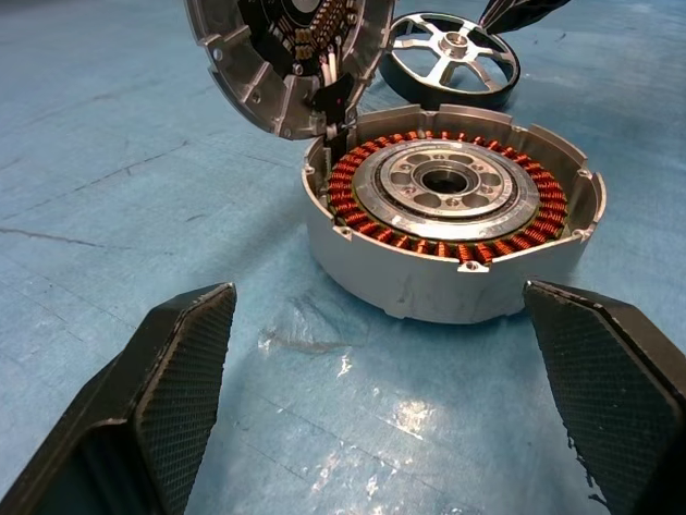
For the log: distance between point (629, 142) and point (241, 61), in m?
Around 0.210 metres.

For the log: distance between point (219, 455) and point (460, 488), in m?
Around 0.057 metres.

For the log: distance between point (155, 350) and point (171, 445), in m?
Around 0.016 metres.

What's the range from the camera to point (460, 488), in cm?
Around 9.7 centimetres.

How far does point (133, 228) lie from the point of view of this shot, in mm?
Around 164 millimetres.

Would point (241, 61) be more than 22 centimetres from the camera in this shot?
No.

